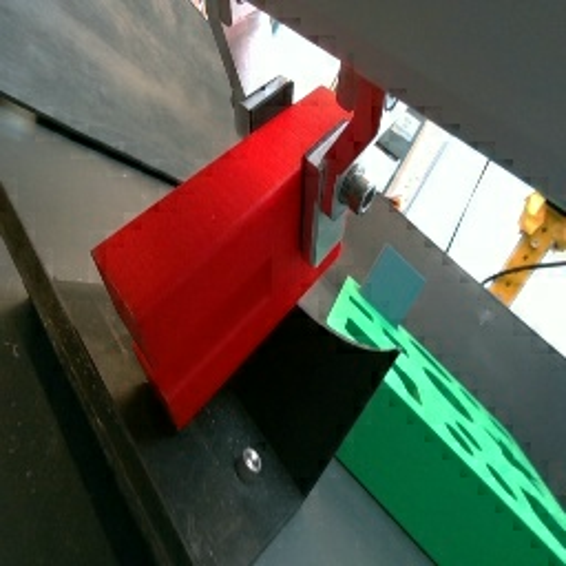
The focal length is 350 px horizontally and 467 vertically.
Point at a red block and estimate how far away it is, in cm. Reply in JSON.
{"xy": [204, 275], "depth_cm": 10.1}
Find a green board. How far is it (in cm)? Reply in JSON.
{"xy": [449, 472], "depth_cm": 20.1}
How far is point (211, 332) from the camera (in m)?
0.119
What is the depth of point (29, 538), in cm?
9.0
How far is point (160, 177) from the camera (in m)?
0.384
